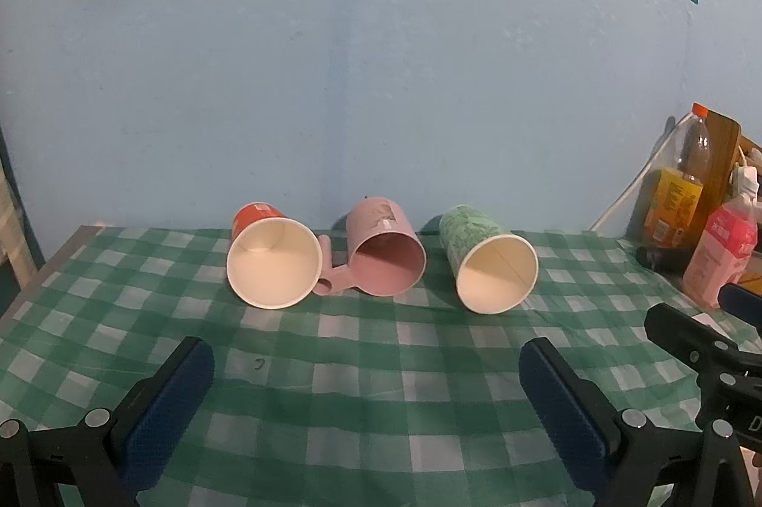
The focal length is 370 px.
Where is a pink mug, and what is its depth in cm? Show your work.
Position in the image: (385, 250)
Endpoints: (369, 293), (370, 197)
Size in pixels = √((370 - 369)² + (293 - 197)²) = 96 px
Actual size ≈ 10.4 cm
Distance = focal length × actual size / size in pixels = 370 × 10.4 / 96 = 40.1 cm
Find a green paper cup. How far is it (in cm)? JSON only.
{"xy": [495, 267], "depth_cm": 37.7}
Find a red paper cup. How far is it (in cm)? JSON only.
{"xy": [275, 258], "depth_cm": 36.8}
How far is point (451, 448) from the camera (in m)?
0.220
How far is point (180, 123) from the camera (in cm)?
39.0
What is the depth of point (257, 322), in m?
0.314
